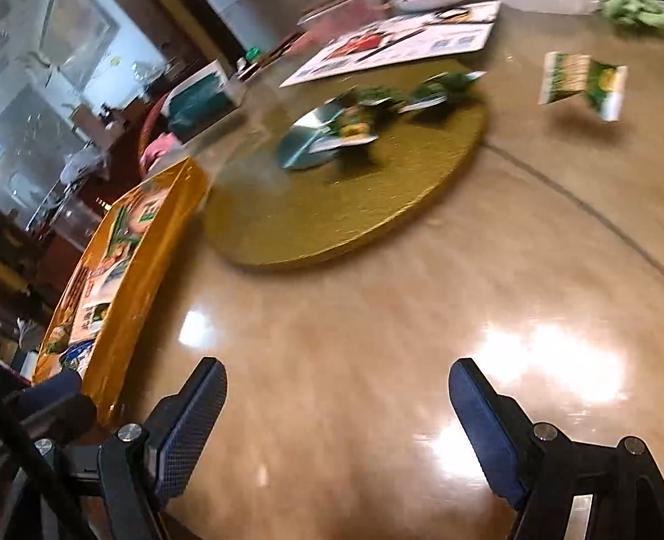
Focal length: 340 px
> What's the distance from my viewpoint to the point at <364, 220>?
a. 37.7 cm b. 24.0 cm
b
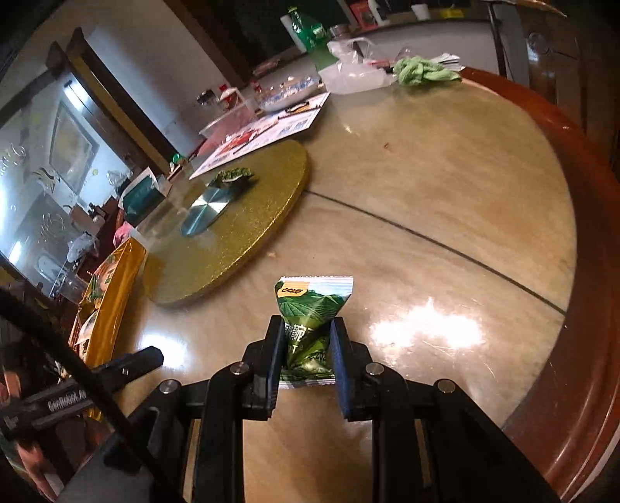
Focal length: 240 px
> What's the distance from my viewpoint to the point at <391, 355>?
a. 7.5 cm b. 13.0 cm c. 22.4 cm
b
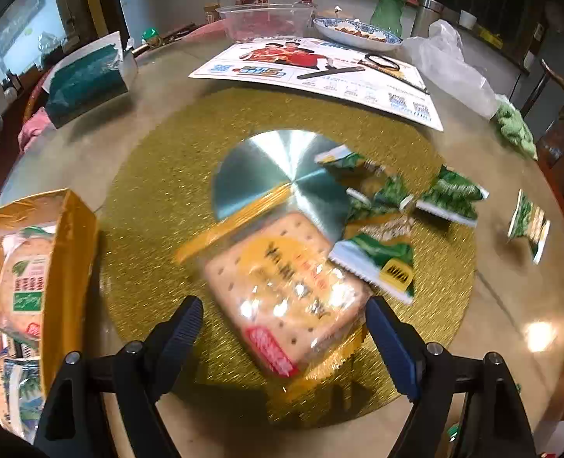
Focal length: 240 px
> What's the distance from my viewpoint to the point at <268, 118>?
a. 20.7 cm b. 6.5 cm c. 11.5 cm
a
